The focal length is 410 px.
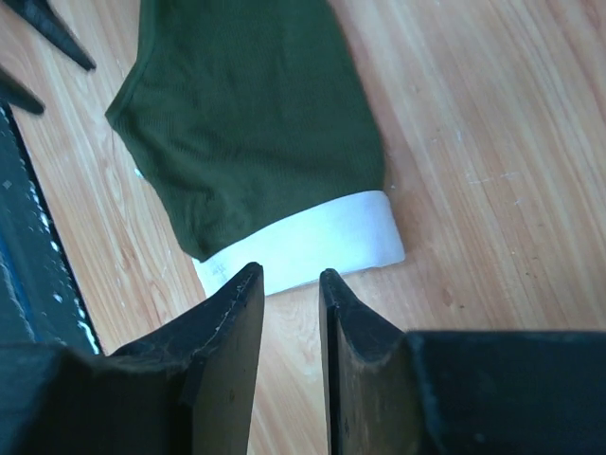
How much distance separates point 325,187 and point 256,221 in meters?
0.045

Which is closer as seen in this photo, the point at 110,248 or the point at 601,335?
the point at 601,335

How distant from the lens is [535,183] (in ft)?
0.616

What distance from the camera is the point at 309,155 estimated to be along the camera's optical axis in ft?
0.722

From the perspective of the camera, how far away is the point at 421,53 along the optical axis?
200 millimetres

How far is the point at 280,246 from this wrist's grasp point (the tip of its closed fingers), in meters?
0.068

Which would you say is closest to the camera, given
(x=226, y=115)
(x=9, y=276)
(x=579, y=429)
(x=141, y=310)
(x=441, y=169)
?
(x=579, y=429)

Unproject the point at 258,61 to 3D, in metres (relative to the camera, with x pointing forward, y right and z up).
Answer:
(0.228, -0.025, 0.094)

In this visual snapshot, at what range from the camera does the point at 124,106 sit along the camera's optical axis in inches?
10.20

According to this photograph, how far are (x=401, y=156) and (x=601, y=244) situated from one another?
0.099m

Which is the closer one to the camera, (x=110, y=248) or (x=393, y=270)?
(x=393, y=270)

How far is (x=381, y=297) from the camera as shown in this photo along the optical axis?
8.85 inches

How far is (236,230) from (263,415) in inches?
4.94

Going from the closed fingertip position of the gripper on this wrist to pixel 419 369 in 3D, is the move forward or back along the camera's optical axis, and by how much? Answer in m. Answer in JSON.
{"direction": "back", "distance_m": 0.115}

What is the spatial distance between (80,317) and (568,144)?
0.350 metres

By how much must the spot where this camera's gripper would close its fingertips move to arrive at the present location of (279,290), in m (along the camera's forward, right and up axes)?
(0.077, -0.008, -0.018)

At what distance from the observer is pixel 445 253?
0.682 ft

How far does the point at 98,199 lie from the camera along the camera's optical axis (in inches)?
11.84

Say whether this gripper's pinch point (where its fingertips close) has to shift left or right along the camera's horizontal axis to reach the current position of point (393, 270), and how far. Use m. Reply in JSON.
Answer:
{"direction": "right", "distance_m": 0.054}

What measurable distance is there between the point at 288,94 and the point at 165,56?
8.9 centimetres

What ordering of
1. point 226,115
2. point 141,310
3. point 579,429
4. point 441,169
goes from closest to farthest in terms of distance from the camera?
point 579,429 < point 441,169 < point 226,115 < point 141,310

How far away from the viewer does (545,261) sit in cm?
19.0

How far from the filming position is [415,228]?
0.212 meters

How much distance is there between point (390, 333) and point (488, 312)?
14.4cm

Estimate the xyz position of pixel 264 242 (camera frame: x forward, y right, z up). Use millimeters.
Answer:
(222, -21, -8)

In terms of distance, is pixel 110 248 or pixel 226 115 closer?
pixel 226 115

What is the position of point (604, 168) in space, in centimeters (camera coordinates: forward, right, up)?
(17.6, 13.3, 2.6)
